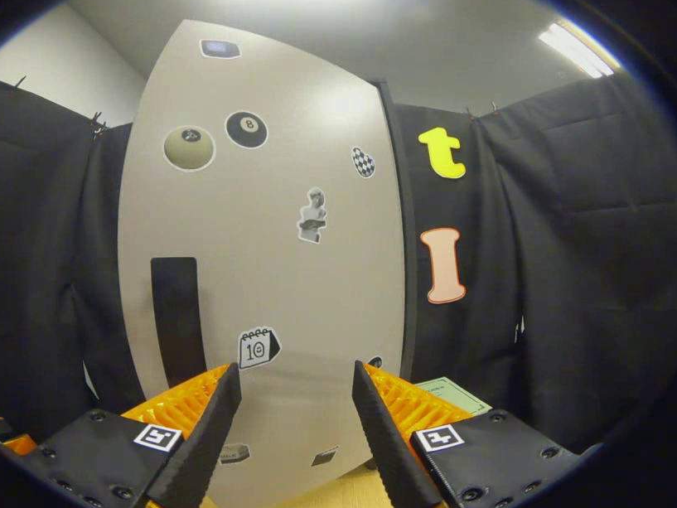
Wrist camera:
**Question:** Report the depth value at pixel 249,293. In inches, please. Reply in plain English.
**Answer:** Pixel 249,293 lies at roughly 8.1 in from the camera.

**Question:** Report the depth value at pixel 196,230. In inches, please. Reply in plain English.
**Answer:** Pixel 196,230 lies at roughly 6.9 in from the camera.

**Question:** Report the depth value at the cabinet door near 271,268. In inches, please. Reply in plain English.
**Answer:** The cabinet door near 271,268 lies at roughly 8.8 in from the camera.

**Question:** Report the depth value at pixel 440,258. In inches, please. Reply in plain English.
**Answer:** Pixel 440,258 lies at roughly 37.3 in from the camera.

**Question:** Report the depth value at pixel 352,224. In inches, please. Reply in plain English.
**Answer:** Pixel 352,224 lies at roughly 12.2 in from the camera.

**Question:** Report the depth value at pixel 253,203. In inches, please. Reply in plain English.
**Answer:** Pixel 253,203 lies at roughly 8.4 in from the camera.

